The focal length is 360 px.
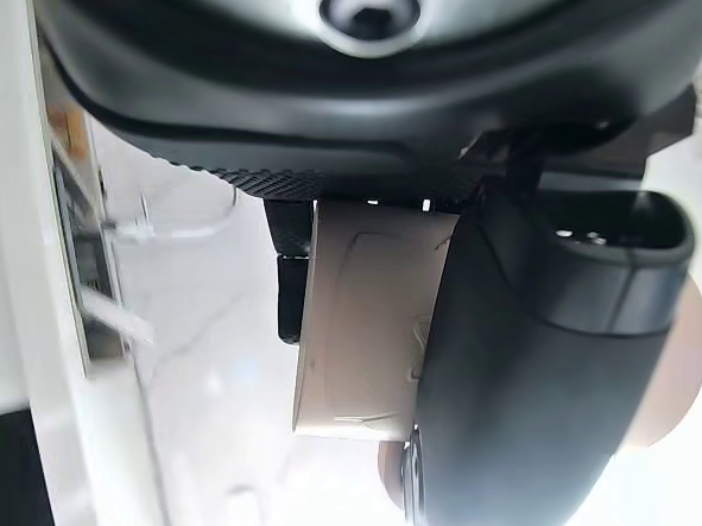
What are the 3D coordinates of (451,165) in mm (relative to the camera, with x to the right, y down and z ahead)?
(18, -17, 65)

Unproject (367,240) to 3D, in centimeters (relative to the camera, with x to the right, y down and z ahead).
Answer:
(0.4, -0.6, 9.7)

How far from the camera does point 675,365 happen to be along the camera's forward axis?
8.7 centimetres

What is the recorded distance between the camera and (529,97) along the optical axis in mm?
48

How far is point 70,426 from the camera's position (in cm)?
41.6

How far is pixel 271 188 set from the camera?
3.68 inches

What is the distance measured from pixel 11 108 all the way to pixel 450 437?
1.874 feet

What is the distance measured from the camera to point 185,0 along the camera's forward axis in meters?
0.046

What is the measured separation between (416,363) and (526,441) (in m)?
0.032

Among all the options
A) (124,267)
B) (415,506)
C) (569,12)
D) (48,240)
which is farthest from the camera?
(124,267)

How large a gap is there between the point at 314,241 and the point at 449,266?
0.042 metres

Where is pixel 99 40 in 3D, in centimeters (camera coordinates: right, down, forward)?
(-3.2, -2.8, 5.0)

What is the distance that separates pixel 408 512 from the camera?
0.089 m

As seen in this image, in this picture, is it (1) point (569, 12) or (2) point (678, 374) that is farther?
(2) point (678, 374)

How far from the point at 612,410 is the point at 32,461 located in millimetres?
559

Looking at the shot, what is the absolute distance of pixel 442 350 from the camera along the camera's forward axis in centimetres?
7.3

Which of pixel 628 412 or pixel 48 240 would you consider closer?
pixel 628 412

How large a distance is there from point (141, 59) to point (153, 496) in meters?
0.969

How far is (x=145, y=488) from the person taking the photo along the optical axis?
70.3 cm

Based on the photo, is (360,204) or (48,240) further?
(48,240)

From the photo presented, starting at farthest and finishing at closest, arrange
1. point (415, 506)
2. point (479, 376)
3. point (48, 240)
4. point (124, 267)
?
1. point (124, 267)
2. point (48, 240)
3. point (415, 506)
4. point (479, 376)

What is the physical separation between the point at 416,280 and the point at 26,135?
1.792ft

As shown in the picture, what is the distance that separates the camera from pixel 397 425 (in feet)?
0.288
